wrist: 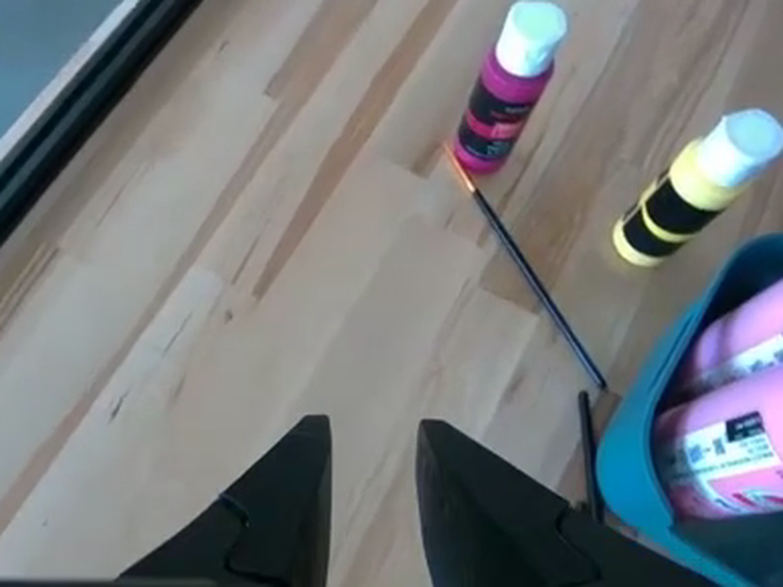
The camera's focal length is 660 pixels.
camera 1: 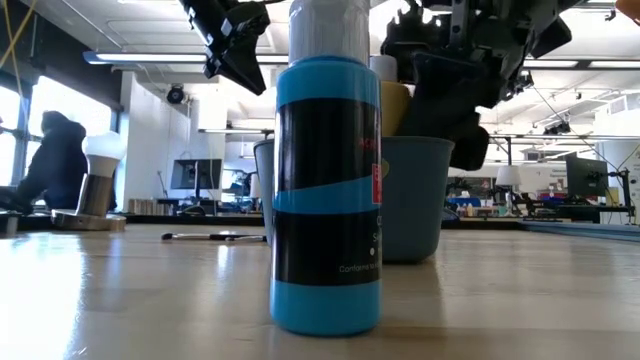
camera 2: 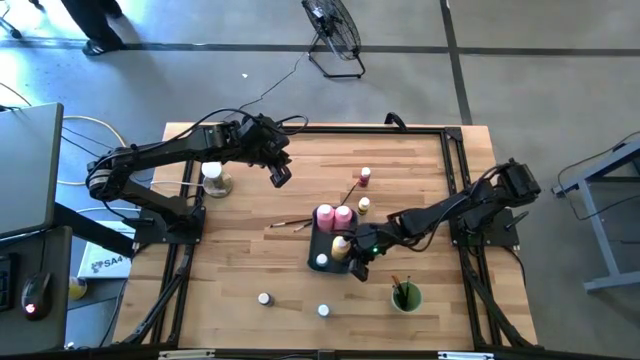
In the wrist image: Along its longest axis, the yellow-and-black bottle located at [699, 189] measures 0.099 m.
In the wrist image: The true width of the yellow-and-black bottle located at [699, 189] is 0.033 m.
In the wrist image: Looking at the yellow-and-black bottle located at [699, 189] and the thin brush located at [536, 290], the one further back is the thin brush.
